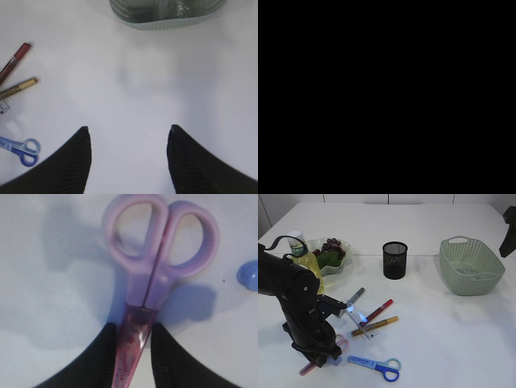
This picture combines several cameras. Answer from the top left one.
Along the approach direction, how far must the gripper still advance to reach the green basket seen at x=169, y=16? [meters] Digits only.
0.245

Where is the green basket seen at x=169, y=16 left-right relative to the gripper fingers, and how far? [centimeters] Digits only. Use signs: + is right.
7.3

